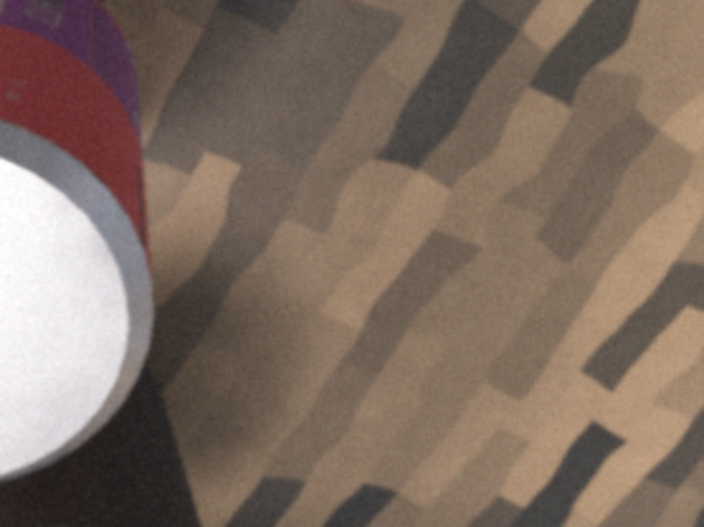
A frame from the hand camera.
In this image, the depth of the spot at x=441, y=434 is roughly 0.340 m.
The actual distance between the spot at x=264, y=36 and the spot at x=127, y=138 is close to 0.089 m.
The spot at x=264, y=36 lies at roughly 0.270 m from the camera.
Comparing the spot at x=386, y=424 and the spot at x=67, y=64, the smaller distance from the camera belongs to the spot at x=67, y=64.
From where the picture was taken, the spot at x=127, y=138 is about 0.191 m away.
The straight-line distance between the spot at x=67, y=64 and the spot at x=386, y=424 is 0.180 m.
